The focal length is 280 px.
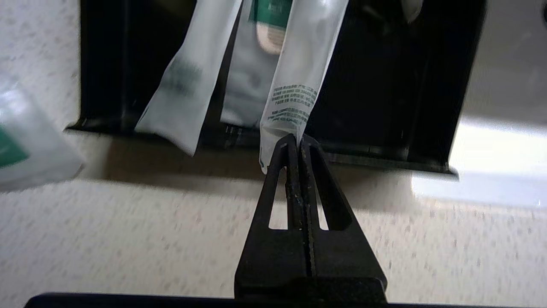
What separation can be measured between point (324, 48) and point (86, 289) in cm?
24.0

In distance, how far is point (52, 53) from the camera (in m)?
0.185

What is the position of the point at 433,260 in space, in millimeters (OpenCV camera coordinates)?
(126, 80, 217)

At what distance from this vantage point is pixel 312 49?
0.146 meters

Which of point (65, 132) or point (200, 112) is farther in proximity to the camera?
point (65, 132)

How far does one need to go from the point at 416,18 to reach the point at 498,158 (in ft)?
0.867

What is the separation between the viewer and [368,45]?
7.20 inches

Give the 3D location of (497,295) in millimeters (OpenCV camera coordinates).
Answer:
(181, 111, 223)

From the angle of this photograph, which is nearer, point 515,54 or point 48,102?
point 48,102

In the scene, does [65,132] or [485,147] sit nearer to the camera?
[65,132]

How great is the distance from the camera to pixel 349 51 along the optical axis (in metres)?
0.184

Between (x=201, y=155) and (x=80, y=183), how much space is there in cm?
8.9

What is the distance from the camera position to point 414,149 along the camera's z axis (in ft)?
0.606

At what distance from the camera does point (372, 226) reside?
0.696ft

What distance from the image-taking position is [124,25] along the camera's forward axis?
170 millimetres

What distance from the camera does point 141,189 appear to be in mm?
202

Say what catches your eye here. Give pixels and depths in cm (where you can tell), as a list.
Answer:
- speckled counter (128, 239): 20.6 cm
- green label (272, 13): 16.8 cm
- clear-wrapped stick (299, 72)
- drawer (384, 86): 18.7 cm

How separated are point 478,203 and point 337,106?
137mm
